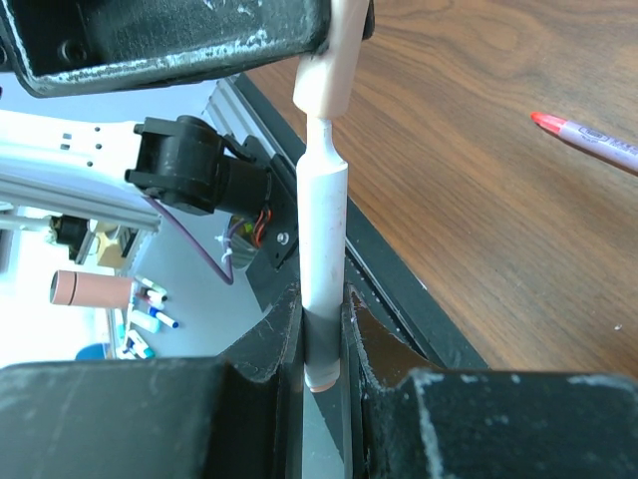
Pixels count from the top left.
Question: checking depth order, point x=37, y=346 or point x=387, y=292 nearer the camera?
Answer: Point x=387, y=292

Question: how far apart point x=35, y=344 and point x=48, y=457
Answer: Roughly 281.5 centimeters

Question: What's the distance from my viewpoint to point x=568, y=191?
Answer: Roughly 23.5 centimeters

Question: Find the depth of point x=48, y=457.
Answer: Roughly 3.0 centimeters

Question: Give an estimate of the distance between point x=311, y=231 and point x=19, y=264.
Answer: Roughly 315.4 centimeters

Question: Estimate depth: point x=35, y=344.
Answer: Roughly 223.5 centimeters

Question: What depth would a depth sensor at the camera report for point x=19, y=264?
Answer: Roughly 253.2 centimeters

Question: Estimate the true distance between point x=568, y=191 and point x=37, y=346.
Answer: Roughly 276.3 centimeters

